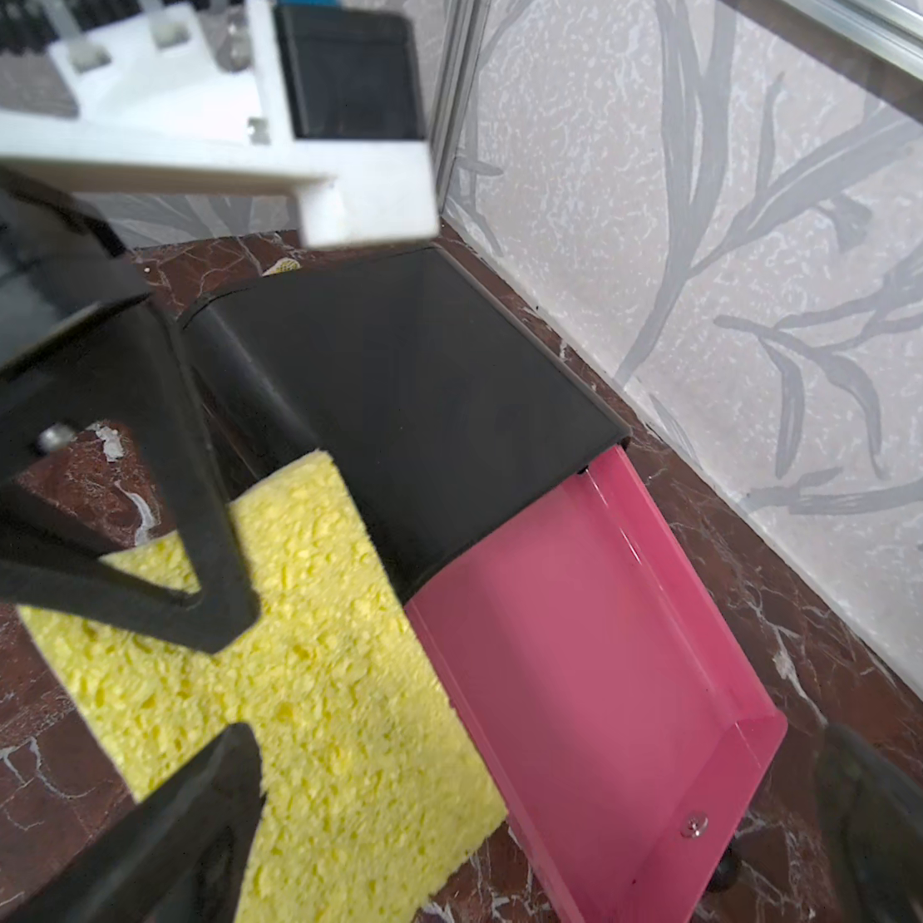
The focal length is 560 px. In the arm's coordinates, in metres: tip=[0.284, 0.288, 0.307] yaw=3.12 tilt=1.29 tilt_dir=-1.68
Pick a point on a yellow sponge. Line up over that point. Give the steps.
Yellow sponge: pixel (385, 807)
Spot straight below the gripper: (432, 872)
Offset right in the picture ≈ -0.017 m
Offset up in the picture ≈ 0.011 m
Picture right, in the arm's axes = (cos(yaw), sin(yaw)) = (cos(3.12), sin(3.12)) = (-1.000, 0.022)
Picture up, in the arm's axes = (-sin(yaw), cos(yaw)) = (-0.022, -1.000)
Move = offset right × picture right + offset up × picture up = -0.017 × (-1.000, 0.022) + 0.011 × (-0.022, -1.000) = (0.017, -0.011) m
Goal = tip + move = (0.284, 0.288) + (0.017, -0.011) = (0.301, 0.277) m
Length of the move = √(0.017² + (-0.011)²) = 0.02025 m
Lined up already (within 0.02 m)? 0.02025 ≥ 0.02, so no
